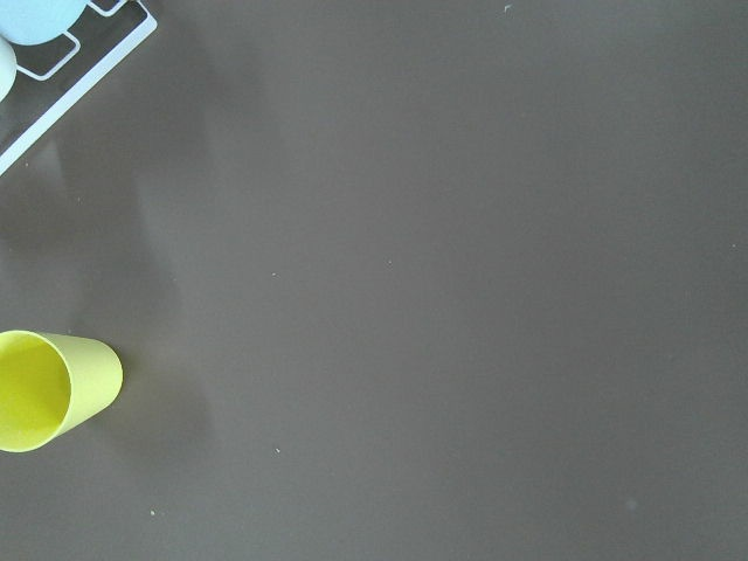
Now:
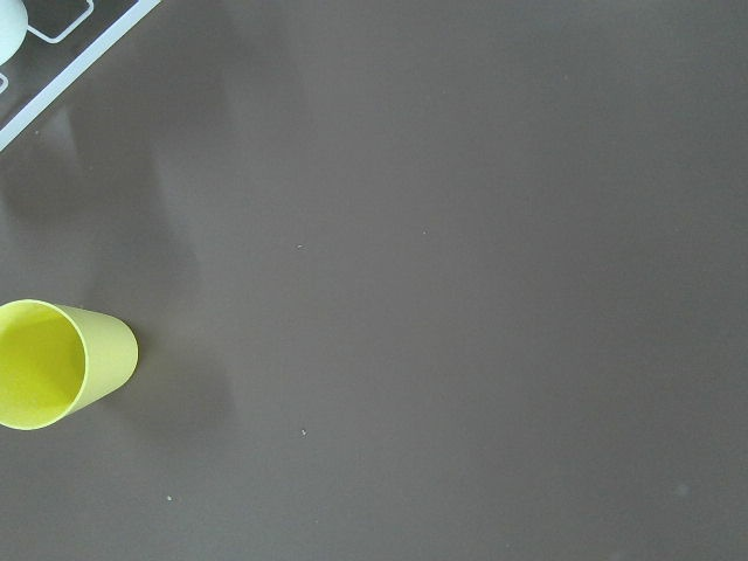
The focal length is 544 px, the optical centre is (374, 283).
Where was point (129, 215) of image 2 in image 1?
[114, 244]
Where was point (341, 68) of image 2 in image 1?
[315, 103]
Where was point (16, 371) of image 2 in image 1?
[7, 394]
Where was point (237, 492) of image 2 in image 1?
[217, 507]
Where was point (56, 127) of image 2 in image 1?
[45, 160]
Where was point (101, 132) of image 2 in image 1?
[87, 165]
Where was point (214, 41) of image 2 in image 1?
[194, 77]
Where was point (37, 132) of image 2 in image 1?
[27, 165]
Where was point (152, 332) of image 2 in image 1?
[136, 355]
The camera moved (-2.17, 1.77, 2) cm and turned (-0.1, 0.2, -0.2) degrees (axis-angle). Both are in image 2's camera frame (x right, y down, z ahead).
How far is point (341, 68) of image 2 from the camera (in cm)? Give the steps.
Match in image 1: (315, 103)
Lens distortion: small
Without the rotation = (315, 103) rotated by (0.1, -0.2, 0.2) degrees = (314, 102)
Shift in y = 102 − 68 = 34 px
Pixels from centre = 102 − 283 = -181 px
Depth = (focal length × move down − pixels from centre × move ahead) / shift = (544 × 1.77 − (-181) × 2) / 34 = (962.88 − (-362)) / 34 = 1324.88 / 34 = 39.0 cm
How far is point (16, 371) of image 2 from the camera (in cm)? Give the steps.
Match in image 1: (7, 394)
Lens distortion: small
Without the rotation = (7, 394) rotated by (0.1, -0.2, 0.2) degrees = (4, 392)
Shift in y = 392 − 371 = 21 px
Pixels from centre = 392 − 283 = 109 px
Depth = (focal length × move down − pixels from centre × move ahead) / shift = (544 × 1.77 − 109 × 2) / 21 = (962.88 − 218) / 21 = 744.88 / 21 = 35.5 cm
